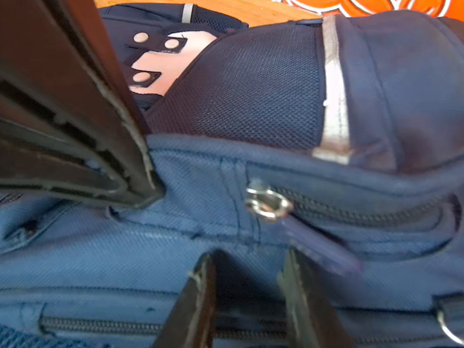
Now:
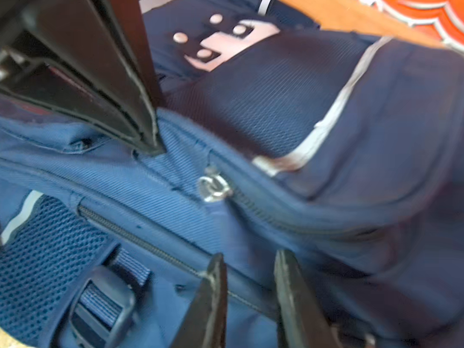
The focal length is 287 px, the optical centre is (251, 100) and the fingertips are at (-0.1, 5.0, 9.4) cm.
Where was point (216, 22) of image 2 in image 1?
[142, 41]
